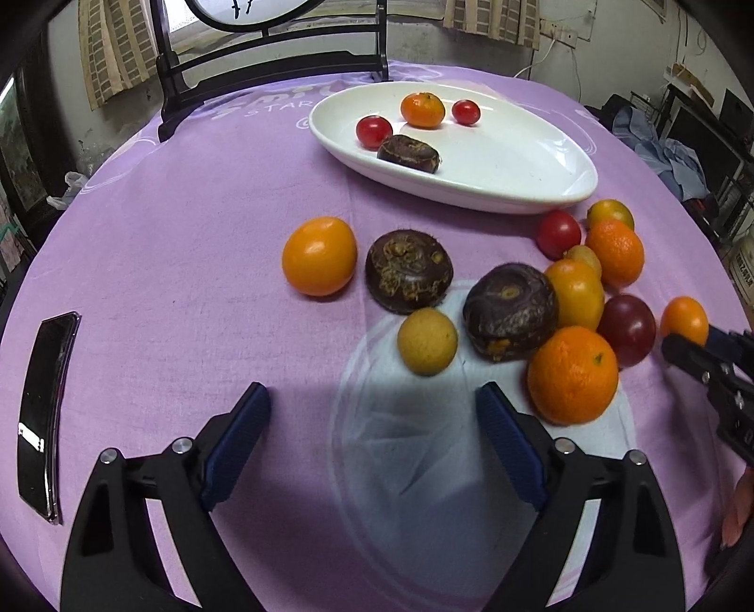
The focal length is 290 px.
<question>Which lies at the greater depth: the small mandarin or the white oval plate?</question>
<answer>The small mandarin sits farther back.</answer>
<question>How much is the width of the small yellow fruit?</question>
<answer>Something like 25 mm.</answer>
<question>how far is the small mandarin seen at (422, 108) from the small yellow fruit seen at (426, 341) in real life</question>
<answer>Looks like 229 mm.</answer>
